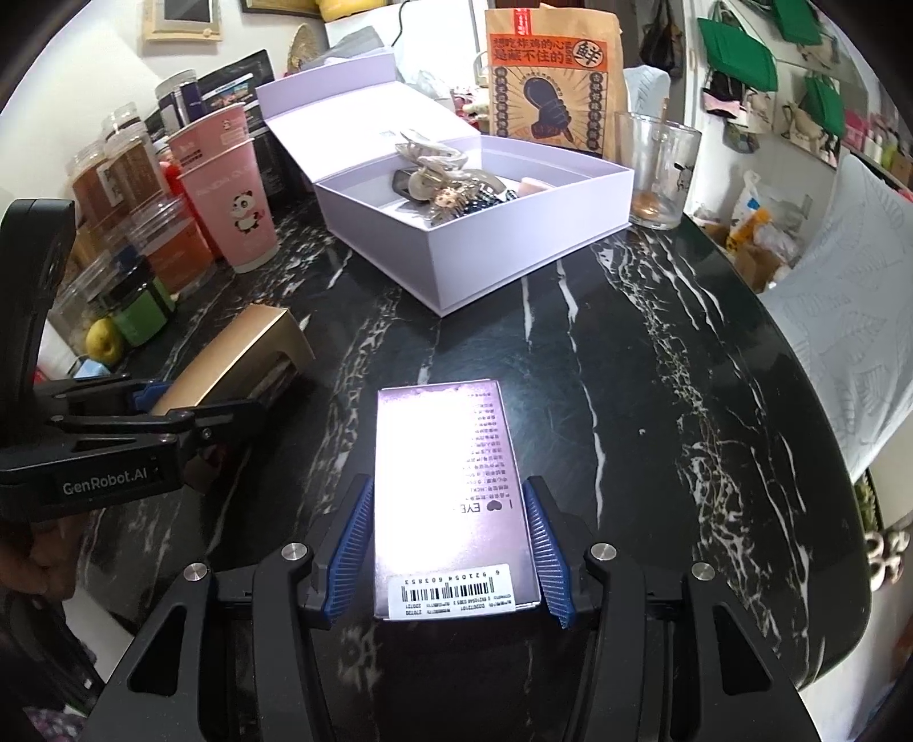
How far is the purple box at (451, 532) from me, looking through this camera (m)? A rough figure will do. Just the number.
0.10
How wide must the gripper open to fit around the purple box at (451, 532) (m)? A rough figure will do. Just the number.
0.05
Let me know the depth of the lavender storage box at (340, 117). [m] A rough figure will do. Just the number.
0.34
